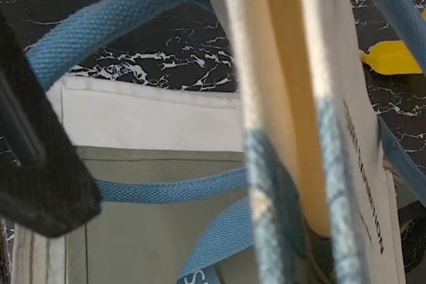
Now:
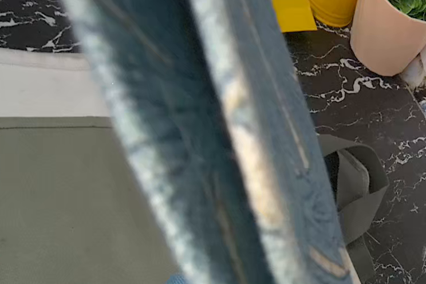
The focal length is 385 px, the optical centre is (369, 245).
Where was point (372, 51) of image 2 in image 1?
out of view
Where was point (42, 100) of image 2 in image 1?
[191, 133]
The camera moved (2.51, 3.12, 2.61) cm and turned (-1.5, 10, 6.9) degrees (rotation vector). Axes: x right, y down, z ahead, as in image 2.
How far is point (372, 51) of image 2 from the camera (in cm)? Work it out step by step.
In image 1: out of view, so can't triangulate
Estimated depth ≈ 61.3 cm
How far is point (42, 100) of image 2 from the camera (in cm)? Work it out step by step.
In image 1: (191, 133)
Lens distortion: small, but non-square pixels can throw off triangulation
Estimated depth ≈ 38.2 cm
